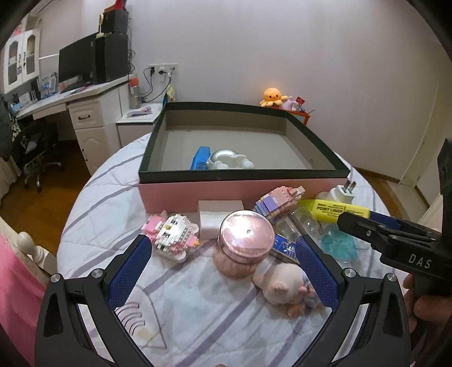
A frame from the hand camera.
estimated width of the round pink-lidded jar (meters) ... 0.04
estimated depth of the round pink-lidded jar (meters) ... 0.13
